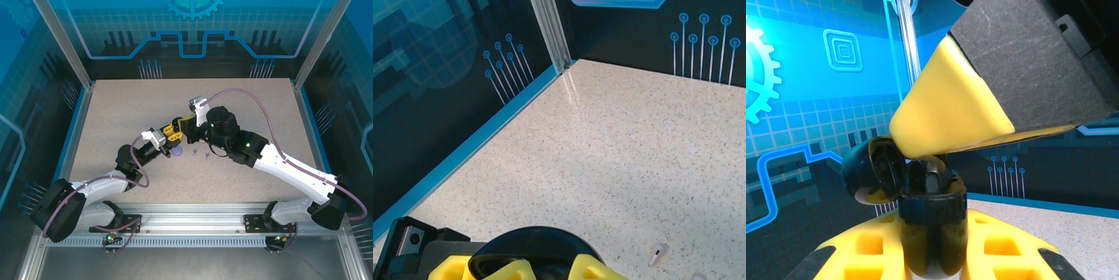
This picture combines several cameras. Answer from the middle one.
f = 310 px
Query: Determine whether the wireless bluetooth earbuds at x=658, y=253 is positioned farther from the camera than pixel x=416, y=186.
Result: no
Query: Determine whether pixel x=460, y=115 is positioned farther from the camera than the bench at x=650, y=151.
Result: yes
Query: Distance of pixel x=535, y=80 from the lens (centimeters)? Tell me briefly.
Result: The distance from the camera to pixel x=535, y=80 is 85.7 cm.
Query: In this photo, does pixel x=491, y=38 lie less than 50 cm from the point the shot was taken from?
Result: no
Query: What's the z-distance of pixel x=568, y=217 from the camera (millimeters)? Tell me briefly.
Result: In this image, the depth of pixel x=568, y=217 is roughly 497 mm.
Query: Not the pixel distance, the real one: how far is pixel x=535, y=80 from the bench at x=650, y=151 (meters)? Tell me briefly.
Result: distance from pixel x=535, y=80 to the bench at x=650, y=151 is roughly 0.424 m
